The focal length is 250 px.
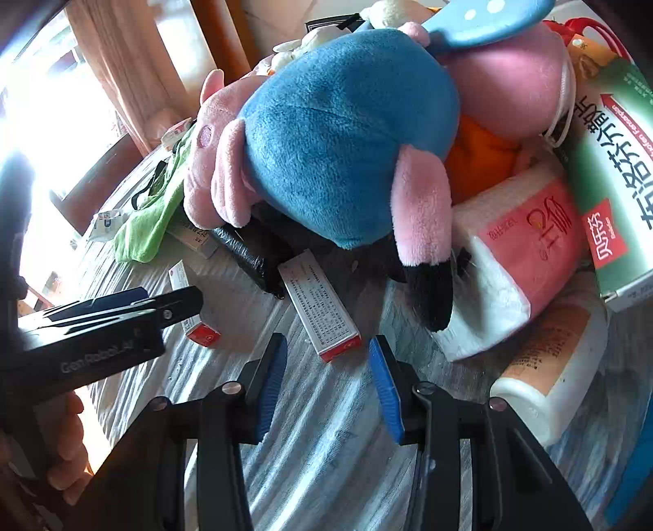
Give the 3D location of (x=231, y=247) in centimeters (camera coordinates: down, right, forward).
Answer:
(-2.1, -6.9, 17.2)

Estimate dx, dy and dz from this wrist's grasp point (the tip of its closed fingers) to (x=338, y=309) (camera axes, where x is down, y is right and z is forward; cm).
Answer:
(-1.8, 0.6, 1.5)

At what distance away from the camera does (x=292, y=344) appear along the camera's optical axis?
15.4 cm

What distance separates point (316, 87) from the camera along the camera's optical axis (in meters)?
0.063

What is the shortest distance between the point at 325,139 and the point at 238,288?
0.477ft

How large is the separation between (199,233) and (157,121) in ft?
4.714

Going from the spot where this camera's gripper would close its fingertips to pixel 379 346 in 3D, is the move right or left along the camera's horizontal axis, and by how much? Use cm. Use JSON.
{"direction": "right", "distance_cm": 2.2}

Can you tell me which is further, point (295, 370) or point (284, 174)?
point (295, 370)

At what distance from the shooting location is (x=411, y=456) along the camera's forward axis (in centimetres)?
10.4

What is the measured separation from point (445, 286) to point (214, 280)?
0.593ft

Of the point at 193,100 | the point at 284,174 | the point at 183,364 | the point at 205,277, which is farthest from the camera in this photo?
the point at 193,100

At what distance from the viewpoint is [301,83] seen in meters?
0.066

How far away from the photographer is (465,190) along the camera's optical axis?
0.337 feet

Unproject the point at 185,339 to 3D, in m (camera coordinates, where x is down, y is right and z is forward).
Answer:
(0.050, -0.111, 0.172)

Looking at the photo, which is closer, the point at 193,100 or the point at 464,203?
the point at 464,203

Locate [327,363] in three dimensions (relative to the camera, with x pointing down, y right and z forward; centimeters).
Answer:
(5.2, 0.1, 14.3)

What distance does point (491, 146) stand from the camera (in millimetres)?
91

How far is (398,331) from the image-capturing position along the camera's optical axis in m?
0.145

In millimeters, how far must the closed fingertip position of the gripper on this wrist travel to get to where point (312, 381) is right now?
29

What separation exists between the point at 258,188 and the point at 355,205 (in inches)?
1.87

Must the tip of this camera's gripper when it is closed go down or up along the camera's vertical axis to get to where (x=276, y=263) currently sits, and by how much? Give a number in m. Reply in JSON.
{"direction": "up", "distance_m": 0.045}

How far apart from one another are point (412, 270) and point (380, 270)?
9.0cm

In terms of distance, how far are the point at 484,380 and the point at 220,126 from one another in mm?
211

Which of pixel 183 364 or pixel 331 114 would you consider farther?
pixel 183 364

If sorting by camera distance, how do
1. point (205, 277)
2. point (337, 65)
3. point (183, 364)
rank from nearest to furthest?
point (337, 65) → point (183, 364) → point (205, 277)

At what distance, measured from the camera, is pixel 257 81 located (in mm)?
115

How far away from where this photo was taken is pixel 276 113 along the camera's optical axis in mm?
73
